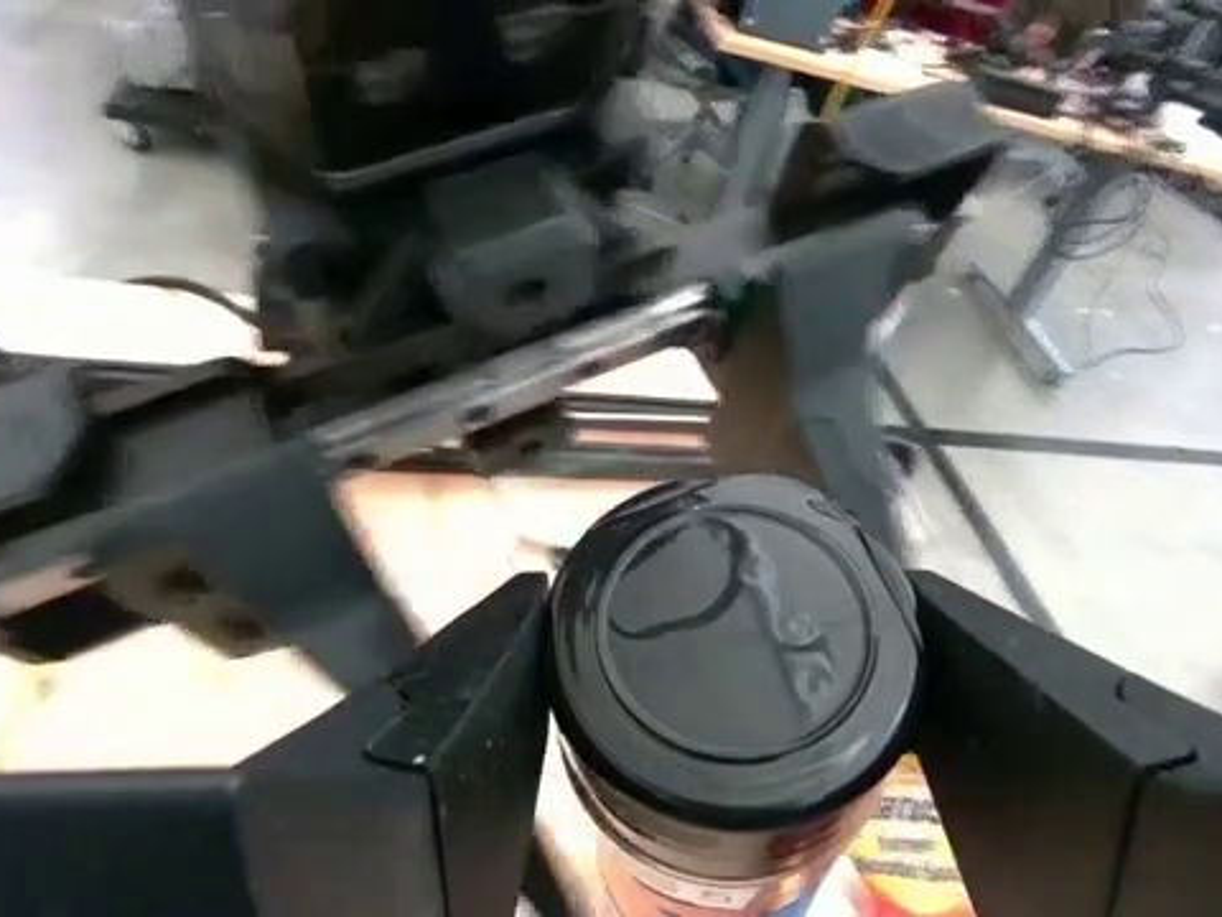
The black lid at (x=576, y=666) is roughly 3.9 centimeters across.
